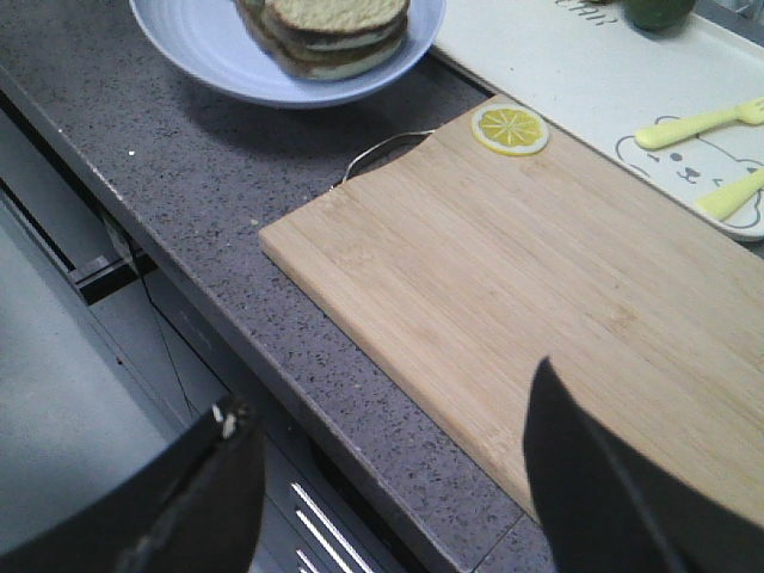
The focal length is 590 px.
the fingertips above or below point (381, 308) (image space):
below
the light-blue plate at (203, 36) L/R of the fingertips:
left
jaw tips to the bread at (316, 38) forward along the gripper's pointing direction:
34.9 cm
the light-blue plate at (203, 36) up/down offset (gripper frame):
up by 8.2 cm
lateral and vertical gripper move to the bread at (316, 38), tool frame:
left by 4.9 cm, up by 7.9 cm
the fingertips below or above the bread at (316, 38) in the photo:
below
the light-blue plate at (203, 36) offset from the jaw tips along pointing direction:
41.2 cm
